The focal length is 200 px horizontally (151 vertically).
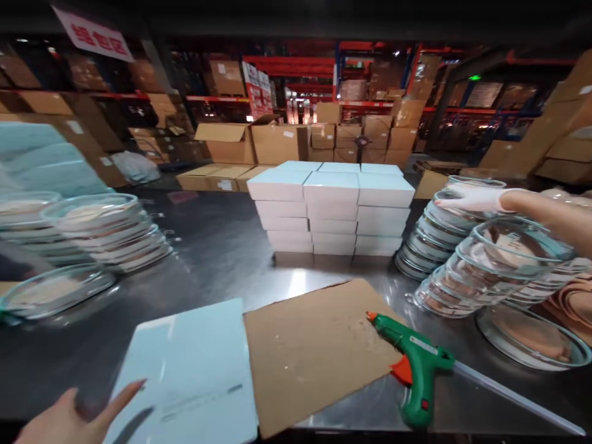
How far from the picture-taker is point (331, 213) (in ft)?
1.766

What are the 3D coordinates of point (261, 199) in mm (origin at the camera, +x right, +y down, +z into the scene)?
(-88, -80, 550)

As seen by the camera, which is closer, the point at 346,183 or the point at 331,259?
the point at 346,183

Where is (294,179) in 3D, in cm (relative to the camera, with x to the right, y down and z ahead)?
(0.0, -14.9, 53.2)

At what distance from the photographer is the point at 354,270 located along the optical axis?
689 mm

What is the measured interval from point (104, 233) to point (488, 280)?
0.897 metres

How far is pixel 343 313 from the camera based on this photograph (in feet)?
1.499

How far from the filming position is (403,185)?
477 millimetres

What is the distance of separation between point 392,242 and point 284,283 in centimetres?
36.8

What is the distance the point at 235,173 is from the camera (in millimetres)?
2131

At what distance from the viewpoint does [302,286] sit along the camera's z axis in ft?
1.922

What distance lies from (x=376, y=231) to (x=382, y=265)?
20.7 centimetres

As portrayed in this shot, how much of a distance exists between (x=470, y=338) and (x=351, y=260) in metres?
0.404

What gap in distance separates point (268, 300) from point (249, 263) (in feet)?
0.608

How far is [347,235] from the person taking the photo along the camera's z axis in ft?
1.927

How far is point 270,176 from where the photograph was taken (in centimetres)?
57.3

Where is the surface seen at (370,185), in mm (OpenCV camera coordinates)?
(189, -123, 473)

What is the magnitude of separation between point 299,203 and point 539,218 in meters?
0.461

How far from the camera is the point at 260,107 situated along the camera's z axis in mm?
8032
